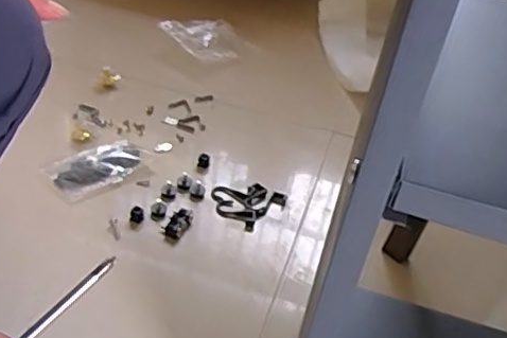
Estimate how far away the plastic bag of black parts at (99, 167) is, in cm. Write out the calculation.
Edge pixels: (53, 186), (145, 150)
Actual size ~ 13.5 cm
Size in the image = sqrt((145 - 53)**2 + (186 - 150)**2) = 99 px
Focal length ~ 610 px
Depth = focal length * actual size / size in the image = 610 * 13.5 / 99 = 83.2 cm
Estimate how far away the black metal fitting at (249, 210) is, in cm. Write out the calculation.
Edge pixels: (210, 197), (287, 197)
Actual size ~ 10.1 cm
Size in the image = 287 - 210 = 77 px
Depth = focal length * actual size / size in the image = 610 * 10.1 / 77 = 80.0 cm
